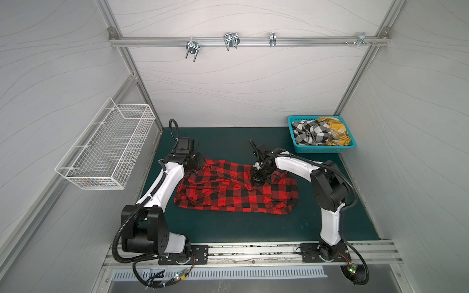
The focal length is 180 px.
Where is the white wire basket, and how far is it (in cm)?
(105, 156), 69.7 cm
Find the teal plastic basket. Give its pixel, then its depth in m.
(320, 134), 1.061 m
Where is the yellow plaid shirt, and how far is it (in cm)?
(339, 135), 105.3 cm
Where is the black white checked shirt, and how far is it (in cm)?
(306, 132), 111.6 cm
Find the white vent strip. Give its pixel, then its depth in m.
(156, 276), 0.719 m
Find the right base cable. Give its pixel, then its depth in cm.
(355, 282), 68.6 cm
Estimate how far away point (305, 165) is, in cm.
59.0
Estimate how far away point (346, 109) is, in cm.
113.1
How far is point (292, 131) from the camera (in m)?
1.087
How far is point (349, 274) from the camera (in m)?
0.746
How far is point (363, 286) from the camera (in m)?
0.685
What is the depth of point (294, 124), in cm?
116.4
